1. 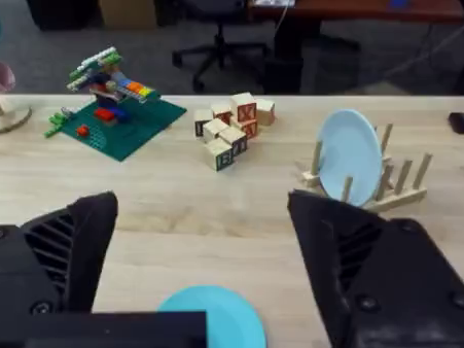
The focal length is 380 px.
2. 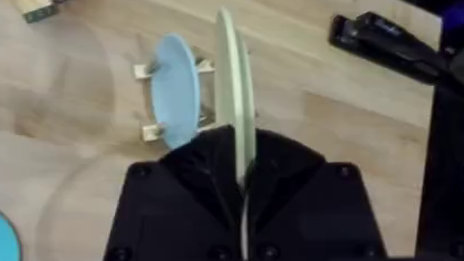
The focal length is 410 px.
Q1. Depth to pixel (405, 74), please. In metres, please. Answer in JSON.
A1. {"estimate_m": 0.58}

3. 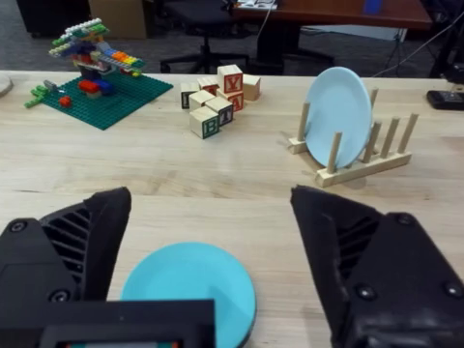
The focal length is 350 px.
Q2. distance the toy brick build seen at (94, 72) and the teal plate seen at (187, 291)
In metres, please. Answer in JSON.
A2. {"estimate_m": 0.42}

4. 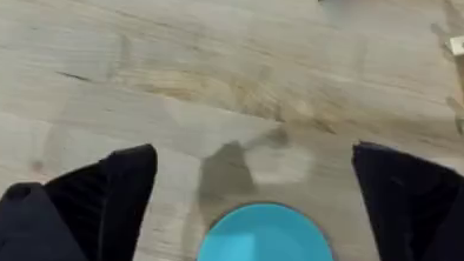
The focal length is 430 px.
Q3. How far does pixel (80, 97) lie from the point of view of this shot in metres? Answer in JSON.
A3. {"estimate_m": 0.39}

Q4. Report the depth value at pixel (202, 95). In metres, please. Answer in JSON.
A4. {"estimate_m": 0.38}

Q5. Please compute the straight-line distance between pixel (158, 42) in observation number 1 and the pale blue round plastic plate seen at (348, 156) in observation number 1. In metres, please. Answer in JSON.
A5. {"estimate_m": 2.79}

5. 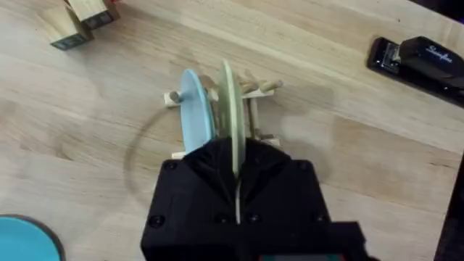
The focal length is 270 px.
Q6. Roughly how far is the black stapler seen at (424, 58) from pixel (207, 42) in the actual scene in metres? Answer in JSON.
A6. {"estimate_m": 0.25}

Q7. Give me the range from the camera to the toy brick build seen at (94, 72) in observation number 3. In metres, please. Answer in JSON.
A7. {"estimate_m": 0.57}

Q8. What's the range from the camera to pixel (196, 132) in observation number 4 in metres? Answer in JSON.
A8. {"estimate_m": 0.38}

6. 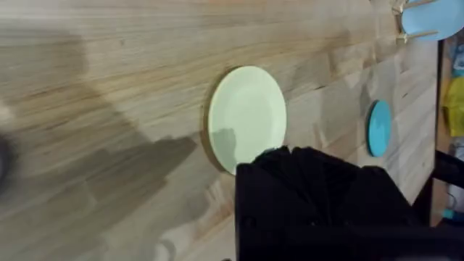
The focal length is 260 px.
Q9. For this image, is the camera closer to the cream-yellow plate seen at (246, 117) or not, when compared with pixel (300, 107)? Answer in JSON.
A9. {"estimate": true}

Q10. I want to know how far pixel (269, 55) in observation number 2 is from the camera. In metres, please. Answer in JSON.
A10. {"estimate_m": 0.51}

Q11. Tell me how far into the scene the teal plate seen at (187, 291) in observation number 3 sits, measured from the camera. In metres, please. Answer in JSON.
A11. {"estimate_m": 0.31}

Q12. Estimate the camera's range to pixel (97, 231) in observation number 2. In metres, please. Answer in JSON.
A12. {"estimate_m": 0.43}

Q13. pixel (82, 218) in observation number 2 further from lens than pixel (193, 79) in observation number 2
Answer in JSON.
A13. {"estimate": true}

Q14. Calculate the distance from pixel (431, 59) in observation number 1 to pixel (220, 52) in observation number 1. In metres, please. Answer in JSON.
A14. {"estimate_m": 1.41}

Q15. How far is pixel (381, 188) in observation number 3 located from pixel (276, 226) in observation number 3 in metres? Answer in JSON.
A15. {"estimate_m": 0.14}

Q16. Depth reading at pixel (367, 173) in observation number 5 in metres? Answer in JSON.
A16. {"estimate_m": 0.36}

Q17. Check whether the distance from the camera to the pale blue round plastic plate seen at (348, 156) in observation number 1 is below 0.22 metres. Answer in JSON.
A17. {"estimate": false}

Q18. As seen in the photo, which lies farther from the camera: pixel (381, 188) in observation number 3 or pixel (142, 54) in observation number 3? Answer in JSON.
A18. {"estimate": "pixel (142, 54) in observation number 3"}

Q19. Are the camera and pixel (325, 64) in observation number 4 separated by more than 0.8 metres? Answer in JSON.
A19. {"estimate": false}

